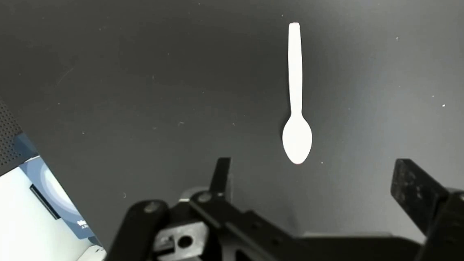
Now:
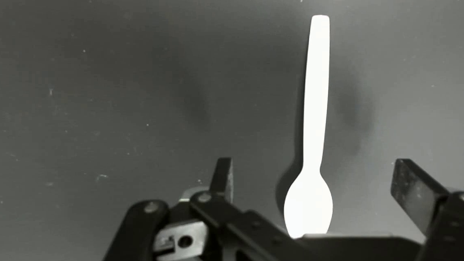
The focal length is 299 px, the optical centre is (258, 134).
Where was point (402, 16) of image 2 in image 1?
[344, 18]
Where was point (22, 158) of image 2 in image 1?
[140, 114]
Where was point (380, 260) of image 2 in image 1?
on the gripper
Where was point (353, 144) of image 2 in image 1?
[323, 98]
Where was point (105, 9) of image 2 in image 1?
[178, 30]
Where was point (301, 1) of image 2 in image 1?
[282, 15]
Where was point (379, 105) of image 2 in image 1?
[336, 72]
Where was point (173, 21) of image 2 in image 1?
[213, 33]
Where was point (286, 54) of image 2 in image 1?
[276, 47]
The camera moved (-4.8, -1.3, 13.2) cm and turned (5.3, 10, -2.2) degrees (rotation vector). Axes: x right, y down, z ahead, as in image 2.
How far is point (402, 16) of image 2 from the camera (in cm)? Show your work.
Match in image 1: (344, 18)
Lens distortion: small
Corrected for the turn = (344, 18) rotated by (-5.3, -10, 2.2) degrees = (292, 54)
Disparity in x = 292 − 402 = -110 px
Pixels from centre = 292 − 258 = 34 px
Depth = (focal length × move right − pixels from centre × move ahead) / disparity = (299 × (-4.8) − 34 × 13.2) / (-110) = (-1435.2 − 448.8) / (-110) = -1884 / (-110) = 17.1 cm
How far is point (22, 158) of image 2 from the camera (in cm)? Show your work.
Match in image 1: (140, 114)
Lens distortion: small
Corrected for the turn = (140, 114) rotated by (-5.3, -10, 2.2) degrees = (75, 135)
Disparity in x = 75 − 22 = 53 px
Pixels from centre = 75 − 258 = -183 px
Depth = (focal length × move right − pixels from centre × move ahead) / disparity = (299 × (-4.8) − (-183) × 13.2) / 53 = (-1435.2 − (-2415.6)) / 53 = 980.4 / 53 = 18.5 cm
